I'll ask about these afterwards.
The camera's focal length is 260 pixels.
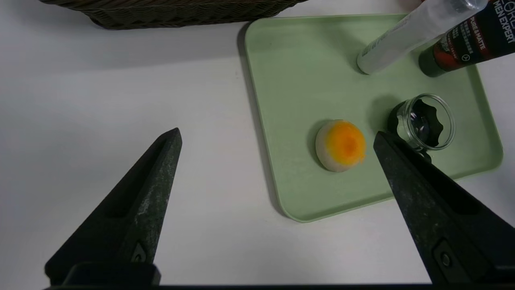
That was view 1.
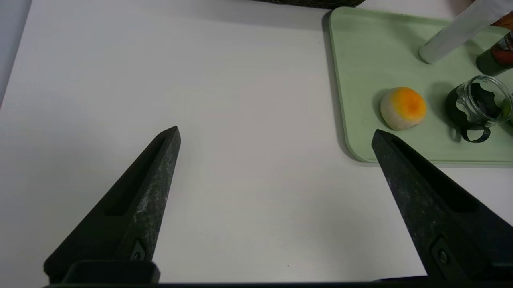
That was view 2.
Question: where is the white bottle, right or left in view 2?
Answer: Right.

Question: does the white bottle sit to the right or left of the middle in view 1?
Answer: Right.

